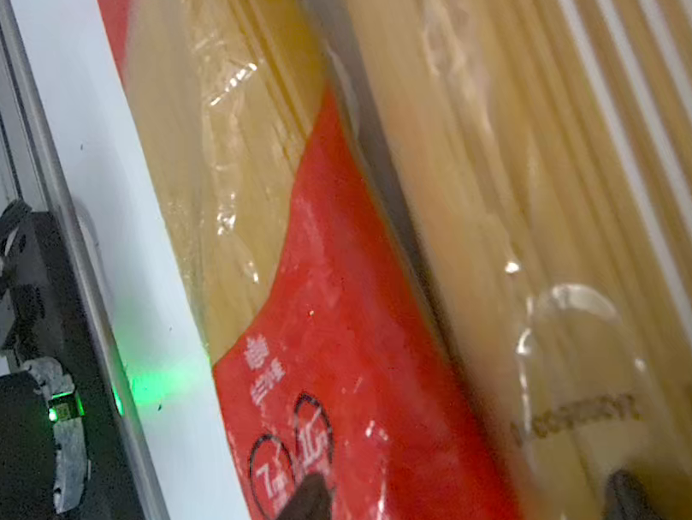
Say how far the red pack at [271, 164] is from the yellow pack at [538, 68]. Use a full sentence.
The distance of the red pack at [271, 164] from the yellow pack at [538, 68] is about 7.1 cm.
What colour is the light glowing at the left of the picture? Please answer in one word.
Green
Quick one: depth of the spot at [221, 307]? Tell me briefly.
The camera depth at the spot at [221, 307] is 16.4 cm.
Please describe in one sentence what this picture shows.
The picture shows a close view of clear packs of long, yellowish strands, one with a red printed section, beside a white surface and a dark device with a glowing light.
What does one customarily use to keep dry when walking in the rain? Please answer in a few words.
An umbrella or a raincoat.
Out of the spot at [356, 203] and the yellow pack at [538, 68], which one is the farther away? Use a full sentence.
Between the yellow pack at [538, 68] and the spot at [356, 203], the one that lies farther from the camera is the spot at [356, 203].
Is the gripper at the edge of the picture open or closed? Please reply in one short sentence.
The gripper appears to be open, with its two dark tips apart.
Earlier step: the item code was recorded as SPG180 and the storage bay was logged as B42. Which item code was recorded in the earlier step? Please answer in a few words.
The item code was SPG180.
